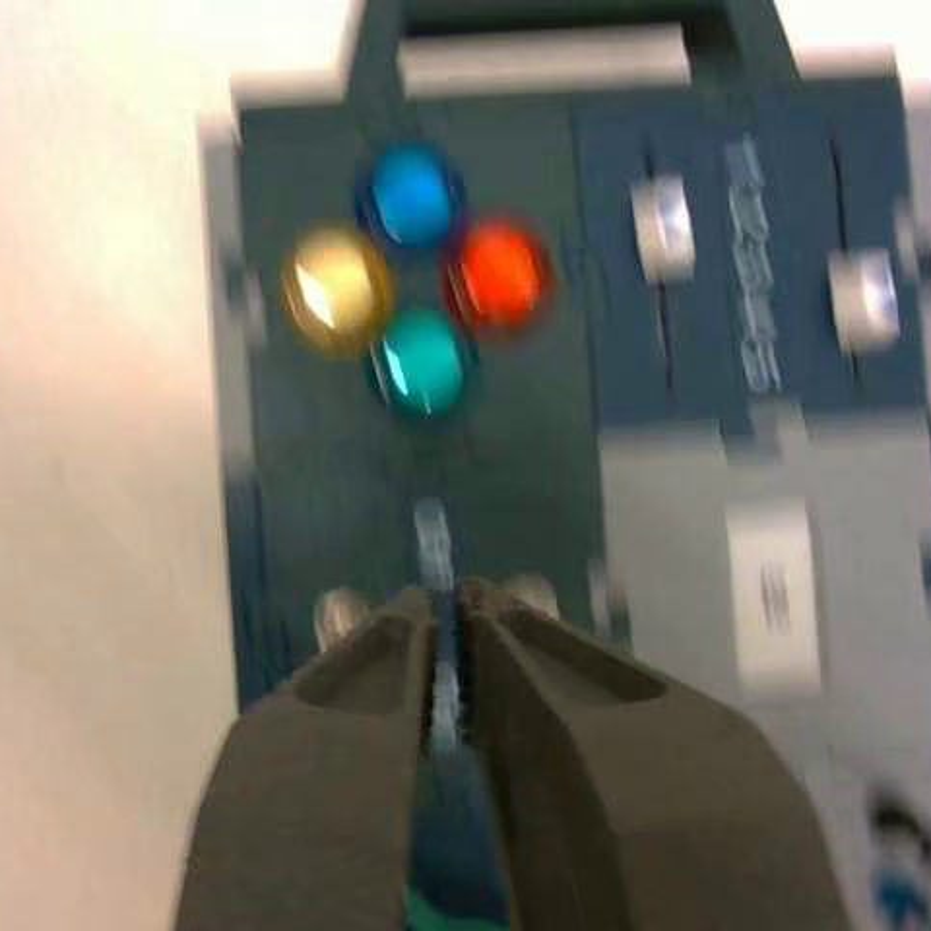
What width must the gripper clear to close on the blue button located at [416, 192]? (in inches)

1.1

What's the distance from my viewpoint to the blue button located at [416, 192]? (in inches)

9.3

